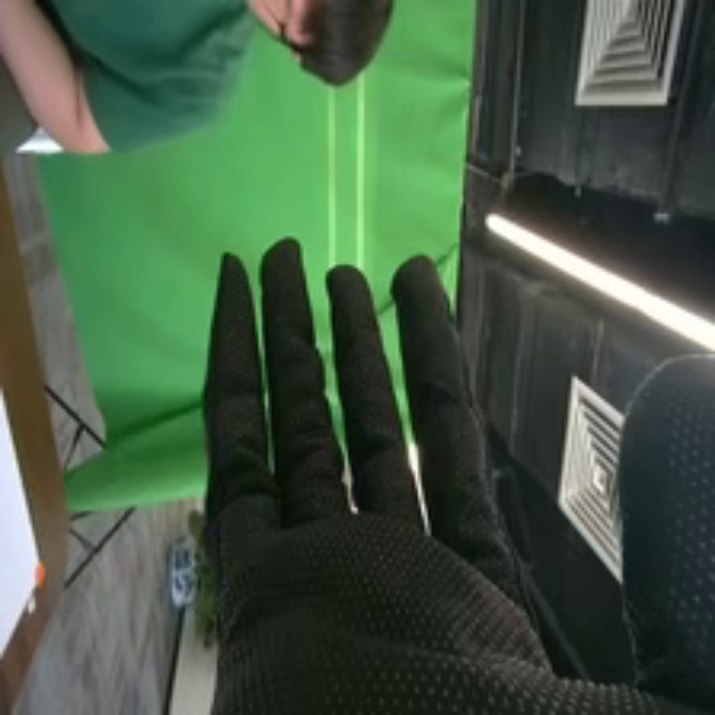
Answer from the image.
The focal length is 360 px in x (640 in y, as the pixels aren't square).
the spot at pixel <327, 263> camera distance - 136.0 cm
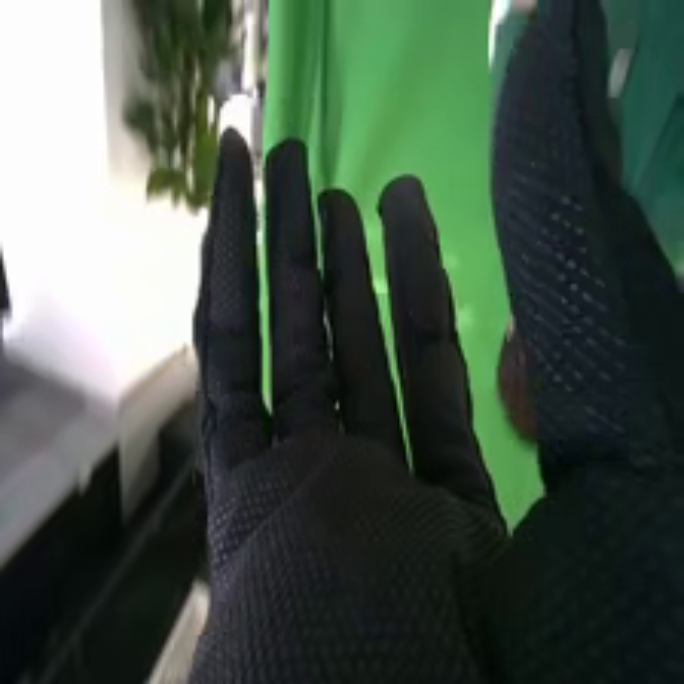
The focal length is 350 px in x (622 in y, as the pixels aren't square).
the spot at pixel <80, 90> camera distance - 291.6 cm
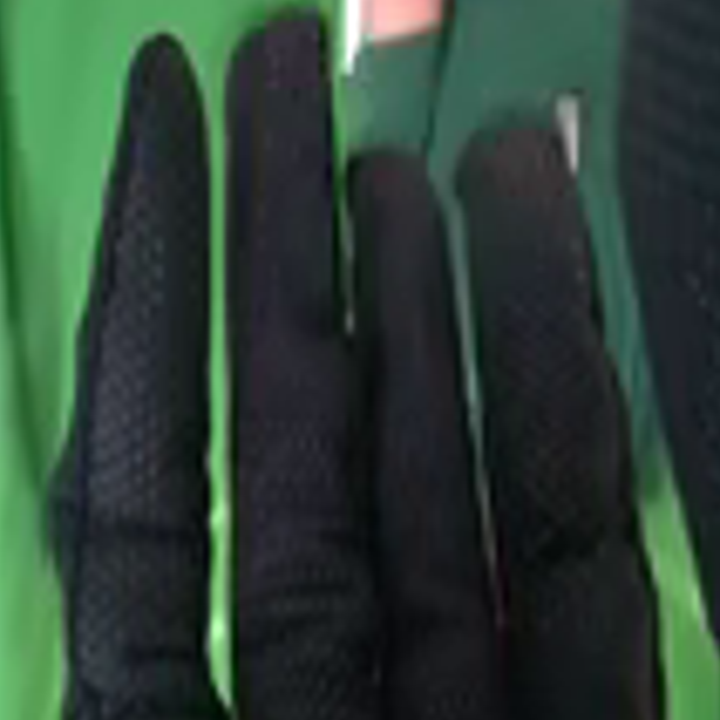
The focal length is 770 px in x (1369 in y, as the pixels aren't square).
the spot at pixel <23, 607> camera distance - 134.2 cm
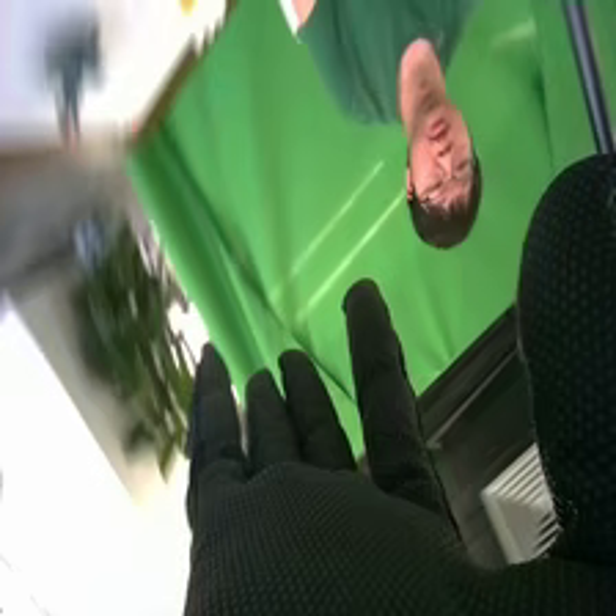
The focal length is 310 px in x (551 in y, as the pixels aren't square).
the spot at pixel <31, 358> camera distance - 288.0 cm
